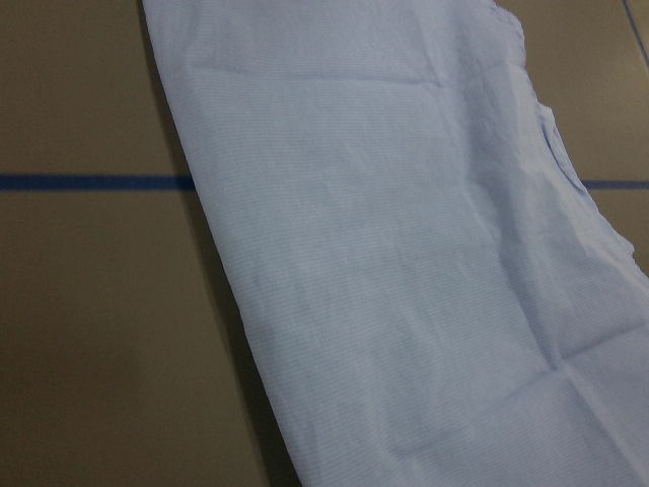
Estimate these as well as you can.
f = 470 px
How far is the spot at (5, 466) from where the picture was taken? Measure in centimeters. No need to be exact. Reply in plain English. The distance from the camera to the spot at (5, 466) is 18cm.
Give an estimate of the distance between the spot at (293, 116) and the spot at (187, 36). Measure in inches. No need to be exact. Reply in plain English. From the spot at (293, 116) to the spot at (187, 36) it is 3in.
